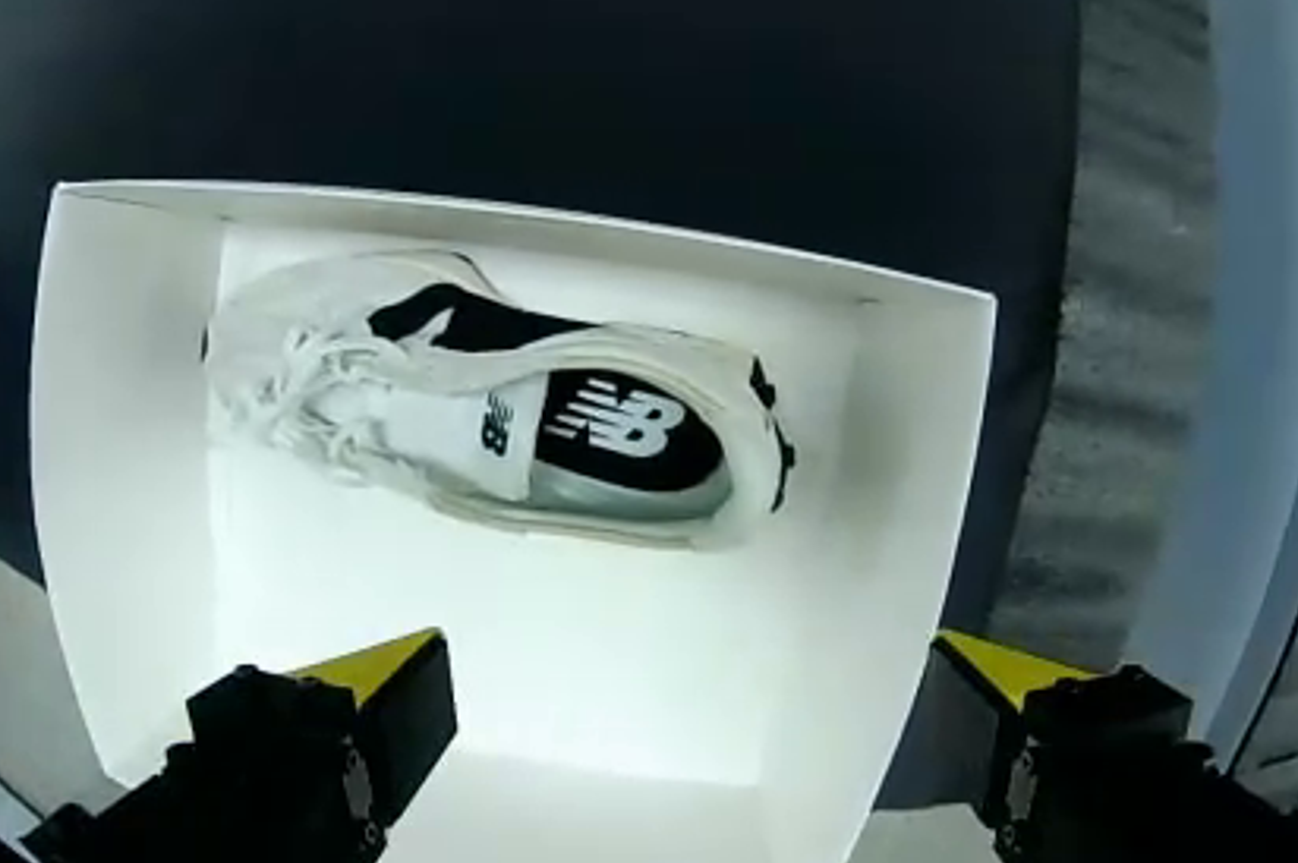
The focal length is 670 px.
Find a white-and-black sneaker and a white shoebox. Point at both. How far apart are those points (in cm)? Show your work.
White-and-black sneaker: at (527, 411), depth ~ 24.7 cm
White shoebox: at (133, 470), depth ~ 25.9 cm
Offset in the image plane ~ 23.7 cm
Depth offset = 25.9 - 24.7 = 1.2 cm
Total distance = sqrt(offset in the image plane**2 + depth offset**2) = sqrt(23.7**2 + 1.2**2) = 23.7 cm
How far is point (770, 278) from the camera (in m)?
0.317
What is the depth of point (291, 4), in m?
0.300
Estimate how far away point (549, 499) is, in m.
0.277
